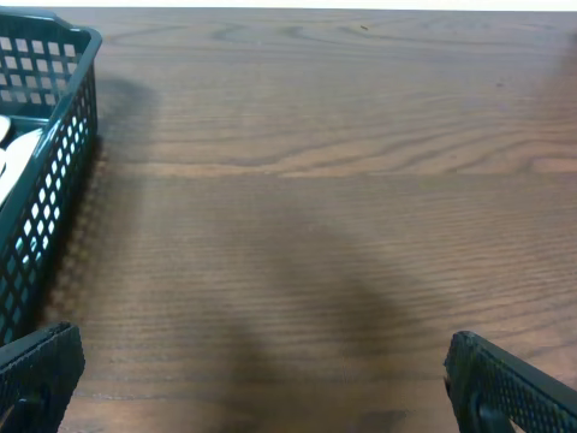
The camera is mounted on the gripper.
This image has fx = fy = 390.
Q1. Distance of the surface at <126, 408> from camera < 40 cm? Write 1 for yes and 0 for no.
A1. 1

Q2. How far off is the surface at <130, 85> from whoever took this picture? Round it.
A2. 39 cm

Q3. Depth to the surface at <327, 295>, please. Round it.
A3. 26 cm

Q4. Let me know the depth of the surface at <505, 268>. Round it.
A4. 28 cm

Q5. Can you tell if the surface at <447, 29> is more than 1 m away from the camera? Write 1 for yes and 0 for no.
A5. 0

